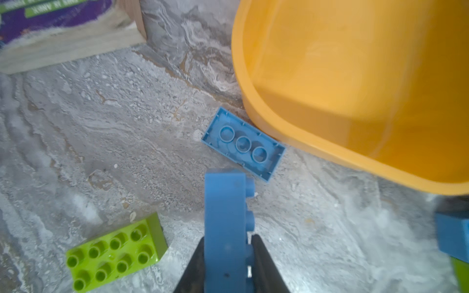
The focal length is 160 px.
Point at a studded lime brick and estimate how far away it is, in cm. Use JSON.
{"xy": [113, 254], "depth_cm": 12.2}
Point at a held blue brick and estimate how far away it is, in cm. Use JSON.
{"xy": [225, 223], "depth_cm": 7.4}
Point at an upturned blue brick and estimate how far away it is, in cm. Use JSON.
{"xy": [242, 143], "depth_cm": 14.0}
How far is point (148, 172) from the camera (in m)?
0.145
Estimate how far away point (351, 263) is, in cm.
14.3
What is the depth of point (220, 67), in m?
0.152
